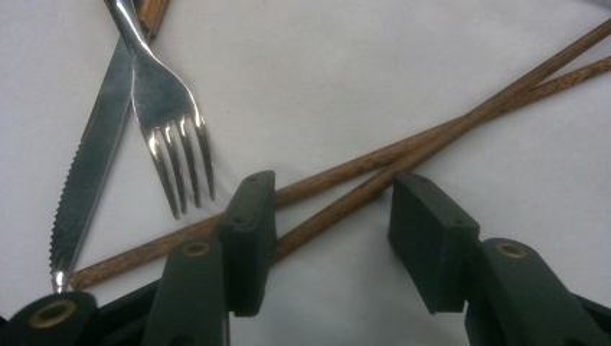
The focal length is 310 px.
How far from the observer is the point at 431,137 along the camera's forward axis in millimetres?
116

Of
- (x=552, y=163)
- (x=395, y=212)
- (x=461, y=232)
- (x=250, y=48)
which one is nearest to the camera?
(x=461, y=232)

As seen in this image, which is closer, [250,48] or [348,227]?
[348,227]

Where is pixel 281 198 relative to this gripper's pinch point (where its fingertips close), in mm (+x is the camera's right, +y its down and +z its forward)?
(-17, 3, 1)

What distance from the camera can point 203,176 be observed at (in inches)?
4.68

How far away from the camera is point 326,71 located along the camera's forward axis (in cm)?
12.8

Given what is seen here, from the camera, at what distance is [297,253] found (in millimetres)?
109

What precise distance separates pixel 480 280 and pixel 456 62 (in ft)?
0.315

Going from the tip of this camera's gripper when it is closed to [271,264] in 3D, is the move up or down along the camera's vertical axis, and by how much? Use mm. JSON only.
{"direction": "down", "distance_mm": 25}

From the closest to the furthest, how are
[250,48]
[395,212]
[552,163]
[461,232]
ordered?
1. [461,232]
2. [395,212]
3. [552,163]
4. [250,48]

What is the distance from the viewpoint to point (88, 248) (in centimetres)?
11.3

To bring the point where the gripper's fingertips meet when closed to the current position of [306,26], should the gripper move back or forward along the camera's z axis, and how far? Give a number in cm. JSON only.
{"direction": "forward", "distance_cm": 2.3}

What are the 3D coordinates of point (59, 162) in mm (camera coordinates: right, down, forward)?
(-97, -4, 123)

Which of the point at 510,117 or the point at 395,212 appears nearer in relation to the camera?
the point at 395,212

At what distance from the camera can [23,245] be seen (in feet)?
0.376

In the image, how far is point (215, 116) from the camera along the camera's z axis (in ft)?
0.412

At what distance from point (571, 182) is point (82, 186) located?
18.0 centimetres

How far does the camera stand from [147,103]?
127 millimetres

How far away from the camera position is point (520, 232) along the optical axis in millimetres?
107

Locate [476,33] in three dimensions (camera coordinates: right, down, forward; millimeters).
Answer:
(71, -58, 129)

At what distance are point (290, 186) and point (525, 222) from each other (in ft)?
0.271

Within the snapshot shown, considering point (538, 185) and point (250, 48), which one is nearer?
point (538, 185)

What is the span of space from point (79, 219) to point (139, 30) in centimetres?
8.2

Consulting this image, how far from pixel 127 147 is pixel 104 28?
0.063 metres

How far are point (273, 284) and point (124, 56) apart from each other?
114mm

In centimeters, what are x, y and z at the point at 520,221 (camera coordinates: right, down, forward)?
(7.5, 1.7, 10.8)

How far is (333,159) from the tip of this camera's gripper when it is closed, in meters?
0.013
